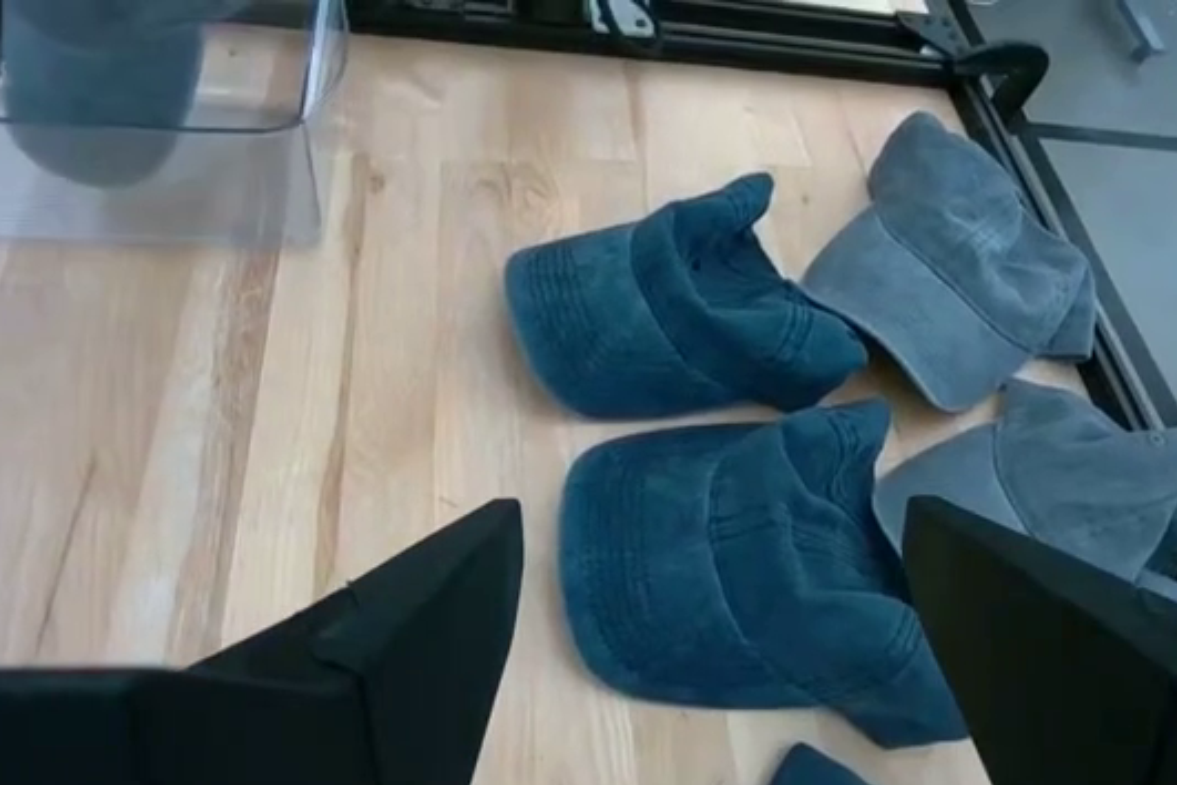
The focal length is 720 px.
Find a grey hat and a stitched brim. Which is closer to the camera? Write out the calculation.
Grey hat: pixel (943, 273), depth ~ 46.3 cm
Stitched brim: pixel (663, 646), depth ~ 33.5 cm
Depths: 33.5 < 46.3
Answer: stitched brim
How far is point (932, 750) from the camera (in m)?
0.362
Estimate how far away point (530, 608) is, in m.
0.362
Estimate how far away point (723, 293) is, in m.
0.461
